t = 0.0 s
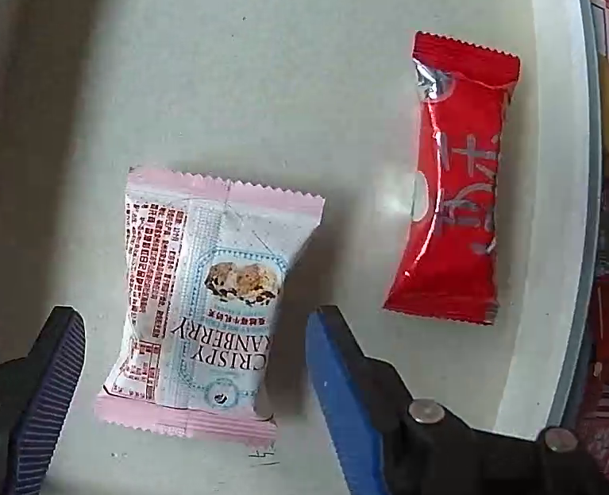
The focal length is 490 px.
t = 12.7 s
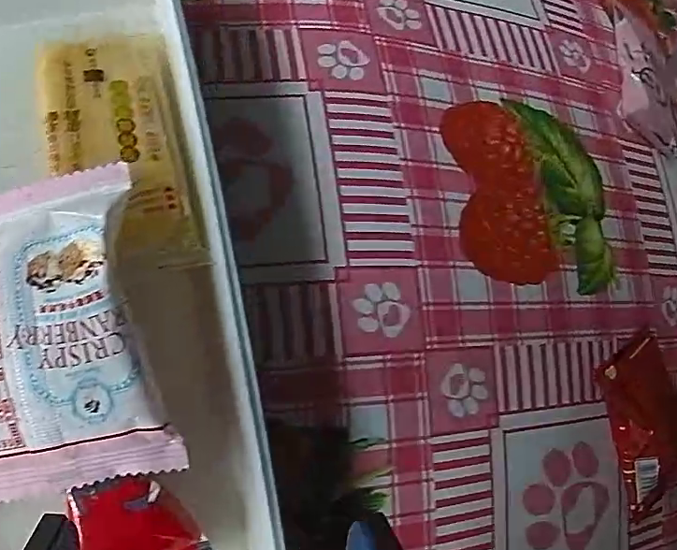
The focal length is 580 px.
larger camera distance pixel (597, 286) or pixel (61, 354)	Pixel (597, 286)
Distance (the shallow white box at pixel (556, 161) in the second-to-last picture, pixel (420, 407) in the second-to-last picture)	119 mm
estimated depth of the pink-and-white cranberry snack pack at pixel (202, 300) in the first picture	126 mm
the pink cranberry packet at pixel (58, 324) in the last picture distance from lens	116 mm
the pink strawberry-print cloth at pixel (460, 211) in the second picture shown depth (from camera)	198 mm
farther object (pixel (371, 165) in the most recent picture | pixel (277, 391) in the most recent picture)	Pixel (371, 165) in the most recent picture
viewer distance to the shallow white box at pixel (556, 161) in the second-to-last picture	160 mm
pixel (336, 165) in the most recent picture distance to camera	185 mm
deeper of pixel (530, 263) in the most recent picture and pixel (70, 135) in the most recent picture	Pixel (530, 263) in the most recent picture
